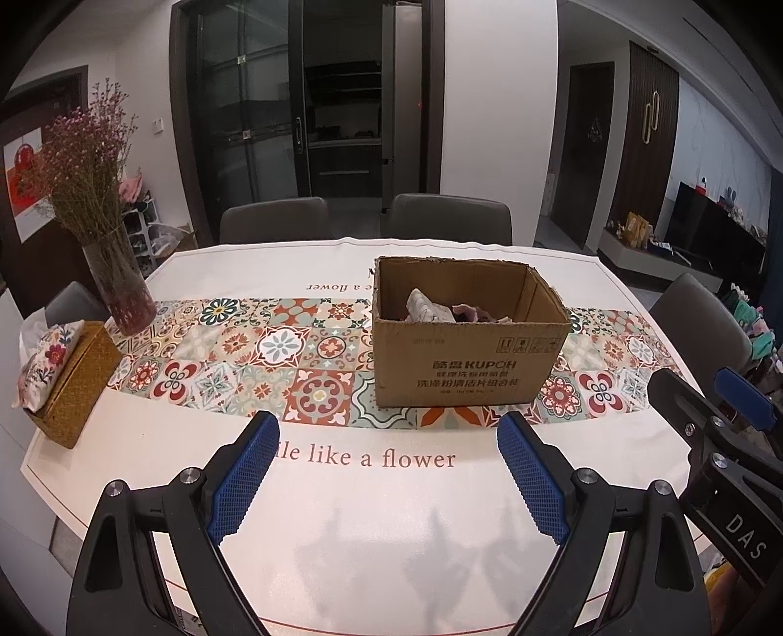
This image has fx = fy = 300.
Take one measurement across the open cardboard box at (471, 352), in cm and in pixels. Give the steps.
Actual size ≈ 21.0 cm
Edges: (471, 259), (471, 406)
Apparent size = 406 - 259 = 147 px
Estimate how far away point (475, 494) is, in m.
0.311
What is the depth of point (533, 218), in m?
1.518
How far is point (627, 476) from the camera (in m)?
0.293
